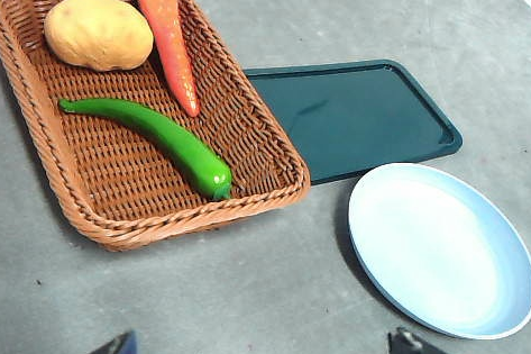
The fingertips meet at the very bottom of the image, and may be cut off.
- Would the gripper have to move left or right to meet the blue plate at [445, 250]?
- Right
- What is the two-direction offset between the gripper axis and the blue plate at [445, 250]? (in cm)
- Right 18.2 cm, down 11.5 cm
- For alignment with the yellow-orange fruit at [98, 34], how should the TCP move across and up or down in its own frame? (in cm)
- Left 14.2 cm, up 8.6 cm
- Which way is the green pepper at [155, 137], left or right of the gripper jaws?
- Left
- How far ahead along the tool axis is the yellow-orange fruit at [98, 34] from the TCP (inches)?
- 14.1 in
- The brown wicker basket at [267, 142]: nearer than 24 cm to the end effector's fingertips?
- No
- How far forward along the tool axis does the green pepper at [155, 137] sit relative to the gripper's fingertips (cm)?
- 32.1 cm
